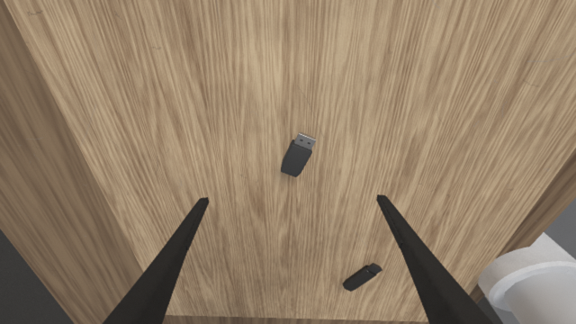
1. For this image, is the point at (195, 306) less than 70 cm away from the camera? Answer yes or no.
yes
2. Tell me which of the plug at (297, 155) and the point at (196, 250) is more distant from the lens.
the point at (196, 250)
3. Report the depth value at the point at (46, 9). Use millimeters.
142 mm
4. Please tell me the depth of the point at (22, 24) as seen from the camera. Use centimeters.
14.6 cm
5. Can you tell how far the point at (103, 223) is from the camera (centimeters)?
23.8 cm
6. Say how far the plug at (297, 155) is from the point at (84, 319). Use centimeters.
41.2 cm
